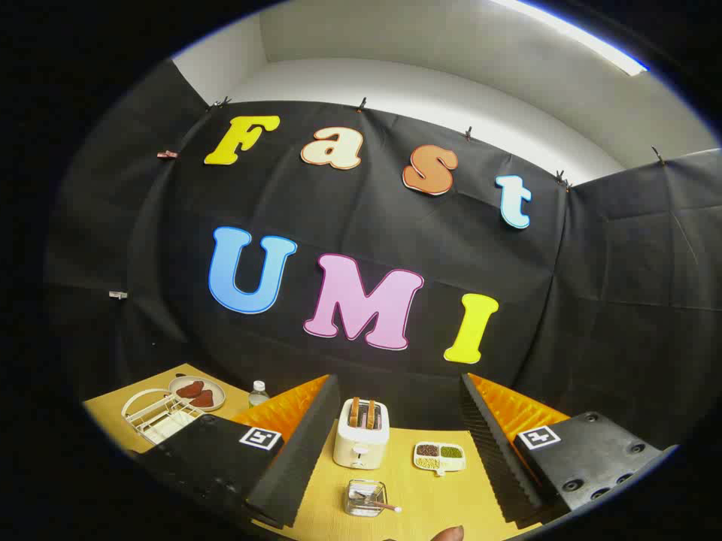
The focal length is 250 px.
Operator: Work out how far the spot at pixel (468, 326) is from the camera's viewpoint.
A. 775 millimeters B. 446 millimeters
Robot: A. 775 millimeters
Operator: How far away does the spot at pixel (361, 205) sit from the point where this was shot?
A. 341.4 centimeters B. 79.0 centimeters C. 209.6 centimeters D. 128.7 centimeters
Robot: B. 79.0 centimeters
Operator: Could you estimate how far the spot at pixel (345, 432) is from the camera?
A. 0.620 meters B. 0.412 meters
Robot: B. 0.412 meters
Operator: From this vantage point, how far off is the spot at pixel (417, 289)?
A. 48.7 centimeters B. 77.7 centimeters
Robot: B. 77.7 centimeters
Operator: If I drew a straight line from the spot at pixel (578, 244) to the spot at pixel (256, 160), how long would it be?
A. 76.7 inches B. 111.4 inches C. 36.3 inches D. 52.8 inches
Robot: D. 52.8 inches
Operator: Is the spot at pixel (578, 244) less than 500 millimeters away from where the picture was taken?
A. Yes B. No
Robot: B. No
